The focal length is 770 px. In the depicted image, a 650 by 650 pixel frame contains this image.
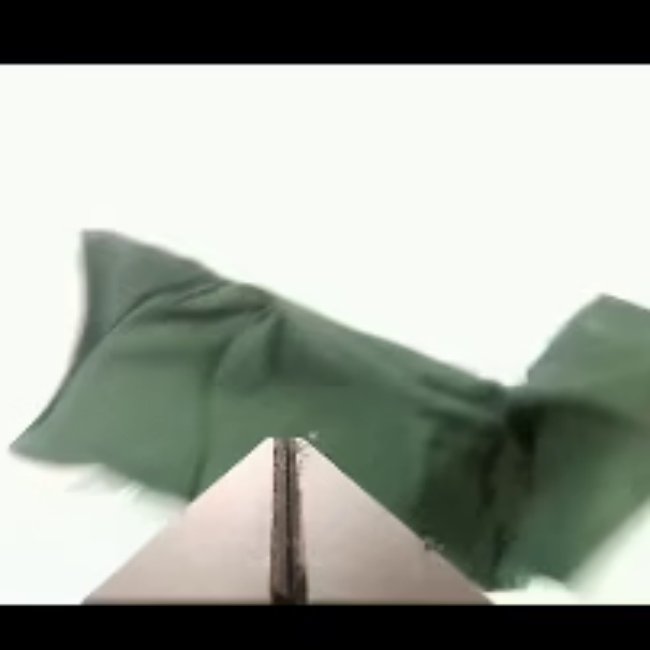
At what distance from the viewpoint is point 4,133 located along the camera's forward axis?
18.04 inches

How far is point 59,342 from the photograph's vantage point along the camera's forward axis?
0.448m

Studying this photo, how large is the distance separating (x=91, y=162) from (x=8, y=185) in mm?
53

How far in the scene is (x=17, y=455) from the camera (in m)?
0.425

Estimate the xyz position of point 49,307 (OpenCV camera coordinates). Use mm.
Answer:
(-162, -10, 449)

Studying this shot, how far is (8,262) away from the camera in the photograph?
0.444 metres

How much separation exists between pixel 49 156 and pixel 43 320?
10.2 centimetres

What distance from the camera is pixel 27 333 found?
0.440 metres

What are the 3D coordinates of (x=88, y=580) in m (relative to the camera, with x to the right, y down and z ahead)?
(-0.134, 0.145, 0.430)

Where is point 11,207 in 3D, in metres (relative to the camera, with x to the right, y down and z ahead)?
(-0.184, -0.069, 0.450)

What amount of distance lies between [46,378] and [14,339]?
28mm

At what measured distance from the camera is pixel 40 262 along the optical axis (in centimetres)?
45.2

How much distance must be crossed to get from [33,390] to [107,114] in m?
0.183

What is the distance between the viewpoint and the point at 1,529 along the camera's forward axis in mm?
415

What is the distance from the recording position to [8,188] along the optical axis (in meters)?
0.452

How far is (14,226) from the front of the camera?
44.9cm
